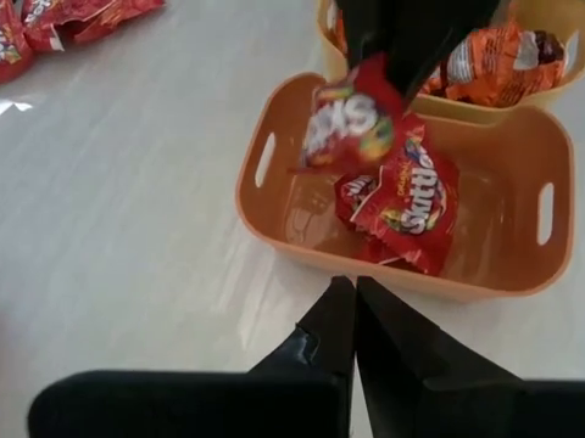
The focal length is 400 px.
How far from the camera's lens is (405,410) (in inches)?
2.44

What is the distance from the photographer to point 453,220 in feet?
0.701

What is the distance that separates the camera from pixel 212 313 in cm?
23.4

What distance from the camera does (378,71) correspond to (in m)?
0.151

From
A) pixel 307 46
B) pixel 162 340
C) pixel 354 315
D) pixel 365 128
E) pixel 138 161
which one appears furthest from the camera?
pixel 307 46

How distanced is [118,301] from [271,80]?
0.186 meters

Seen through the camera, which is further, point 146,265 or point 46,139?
point 46,139

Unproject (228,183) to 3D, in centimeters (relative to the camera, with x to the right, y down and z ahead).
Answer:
(-4.3, -2.4, 26.7)

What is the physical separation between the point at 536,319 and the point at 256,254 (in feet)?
0.537

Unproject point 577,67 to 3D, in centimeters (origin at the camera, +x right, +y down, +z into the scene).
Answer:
(15.6, -8.3, 20.9)

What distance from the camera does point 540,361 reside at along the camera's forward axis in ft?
0.663

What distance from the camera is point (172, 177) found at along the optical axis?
10.78 inches

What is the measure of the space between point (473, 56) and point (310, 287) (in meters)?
0.165

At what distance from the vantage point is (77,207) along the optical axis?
0.273 meters

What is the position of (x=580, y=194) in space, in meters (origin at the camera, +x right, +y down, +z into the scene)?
(0.178, -0.016, 0.235)

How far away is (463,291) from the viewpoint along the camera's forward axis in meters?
0.169

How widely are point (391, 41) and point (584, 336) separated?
18.6cm

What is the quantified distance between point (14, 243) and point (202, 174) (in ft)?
0.437

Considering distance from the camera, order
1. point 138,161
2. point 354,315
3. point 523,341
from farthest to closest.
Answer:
point 138,161 → point 523,341 → point 354,315

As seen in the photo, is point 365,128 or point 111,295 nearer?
point 365,128

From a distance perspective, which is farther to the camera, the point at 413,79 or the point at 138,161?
the point at 138,161

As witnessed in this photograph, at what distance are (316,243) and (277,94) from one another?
0.292ft

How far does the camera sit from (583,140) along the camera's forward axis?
9.81 inches
